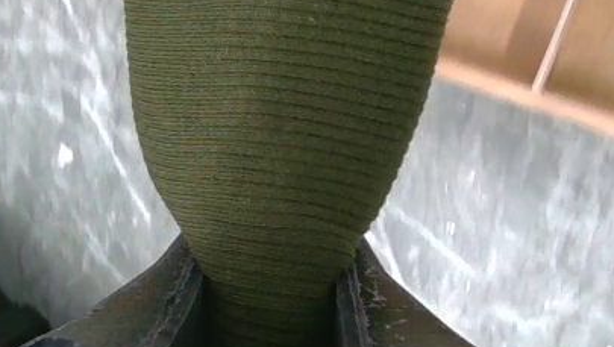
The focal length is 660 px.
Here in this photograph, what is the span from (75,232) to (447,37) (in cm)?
25.5

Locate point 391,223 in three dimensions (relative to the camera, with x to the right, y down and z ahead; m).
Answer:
(0.042, 0.025, 0.329)

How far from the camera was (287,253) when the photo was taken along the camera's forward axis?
0.10m

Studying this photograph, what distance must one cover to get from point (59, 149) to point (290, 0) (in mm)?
339

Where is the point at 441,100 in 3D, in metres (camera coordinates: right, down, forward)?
(0.064, -0.035, 0.309)

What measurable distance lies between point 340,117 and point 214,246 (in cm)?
2.8

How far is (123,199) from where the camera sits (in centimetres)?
38.9

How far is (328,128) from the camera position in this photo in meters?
0.10

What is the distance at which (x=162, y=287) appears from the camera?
98mm

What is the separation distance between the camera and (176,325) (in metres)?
0.09

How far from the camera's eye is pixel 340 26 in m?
0.10

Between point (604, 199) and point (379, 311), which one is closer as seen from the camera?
point (379, 311)

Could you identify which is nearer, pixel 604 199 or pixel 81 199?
pixel 604 199

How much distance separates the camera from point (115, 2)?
14.46 inches

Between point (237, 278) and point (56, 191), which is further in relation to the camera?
point (56, 191)

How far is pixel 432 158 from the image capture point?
0.32m

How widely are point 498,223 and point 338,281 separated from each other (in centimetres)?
22.4
